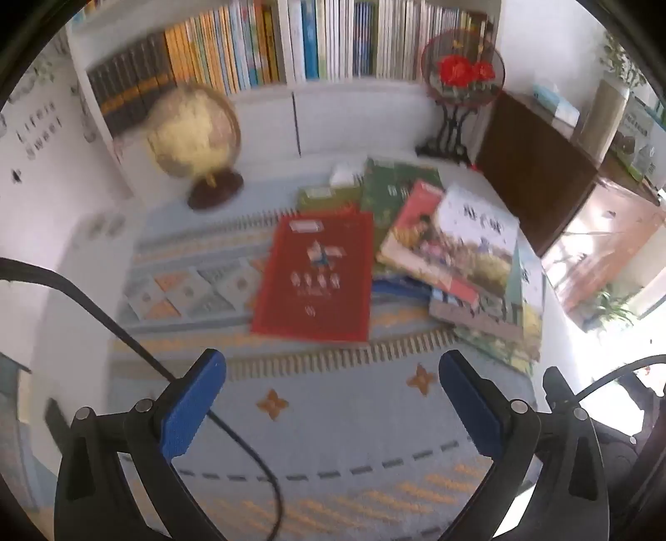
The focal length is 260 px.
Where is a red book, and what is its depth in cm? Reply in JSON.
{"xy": [317, 276], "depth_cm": 38.5}
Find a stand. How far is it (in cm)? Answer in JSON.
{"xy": [454, 151], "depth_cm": 55.5}
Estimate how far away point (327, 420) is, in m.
0.29
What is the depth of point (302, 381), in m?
0.31
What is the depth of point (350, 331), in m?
0.34
